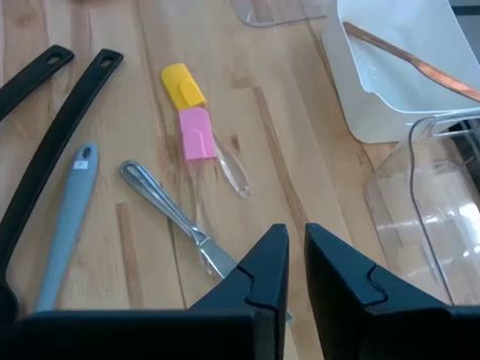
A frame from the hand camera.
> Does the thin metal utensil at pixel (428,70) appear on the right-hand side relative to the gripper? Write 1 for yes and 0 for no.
1
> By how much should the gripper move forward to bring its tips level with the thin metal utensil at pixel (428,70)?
approximately 12 inches
